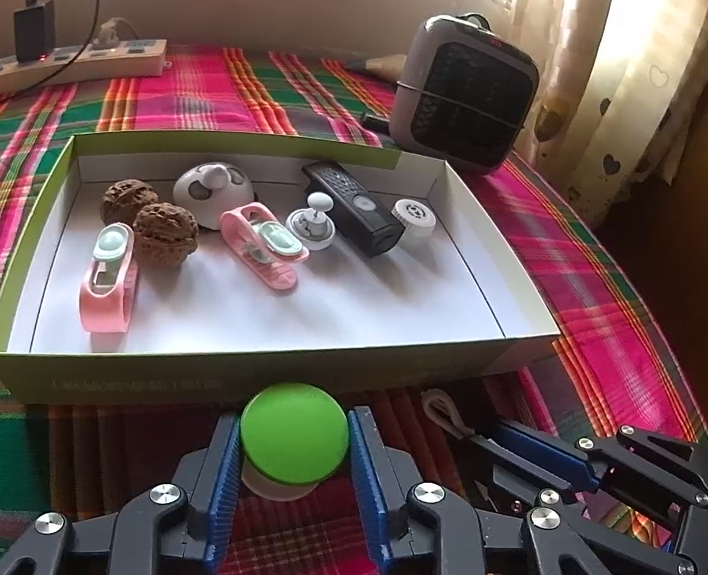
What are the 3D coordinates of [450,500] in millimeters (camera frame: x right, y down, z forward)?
(23, 46, 75)

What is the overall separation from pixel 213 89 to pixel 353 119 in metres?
0.14

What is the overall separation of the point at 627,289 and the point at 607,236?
2.305 feet

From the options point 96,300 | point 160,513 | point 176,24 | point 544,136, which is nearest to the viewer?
point 160,513

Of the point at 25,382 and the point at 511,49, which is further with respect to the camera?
the point at 511,49

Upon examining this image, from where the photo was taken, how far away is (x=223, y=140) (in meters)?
0.20

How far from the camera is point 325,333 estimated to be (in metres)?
0.17

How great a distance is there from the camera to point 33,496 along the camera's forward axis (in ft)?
0.28

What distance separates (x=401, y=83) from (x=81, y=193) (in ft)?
0.85

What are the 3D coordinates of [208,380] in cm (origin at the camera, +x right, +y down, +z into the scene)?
(-4.6, 3.0, 11.6)

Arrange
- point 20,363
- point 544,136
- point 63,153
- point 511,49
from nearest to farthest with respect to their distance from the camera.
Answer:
point 20,363 < point 63,153 < point 511,49 < point 544,136

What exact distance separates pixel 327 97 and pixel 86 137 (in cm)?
27.8

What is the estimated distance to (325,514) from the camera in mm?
122

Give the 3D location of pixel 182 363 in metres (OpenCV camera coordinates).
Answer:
(-0.050, 0.022, 0.107)

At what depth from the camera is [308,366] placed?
0.13 m

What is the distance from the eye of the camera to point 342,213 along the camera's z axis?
0.21 metres

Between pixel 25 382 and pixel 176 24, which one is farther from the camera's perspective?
pixel 176 24

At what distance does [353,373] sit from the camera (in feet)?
0.47

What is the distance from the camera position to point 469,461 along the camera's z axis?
0.15 m

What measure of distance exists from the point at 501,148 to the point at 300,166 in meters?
0.20

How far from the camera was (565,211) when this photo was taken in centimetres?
40.4

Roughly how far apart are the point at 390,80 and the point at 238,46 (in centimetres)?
21.7

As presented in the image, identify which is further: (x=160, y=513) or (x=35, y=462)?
(x=35, y=462)
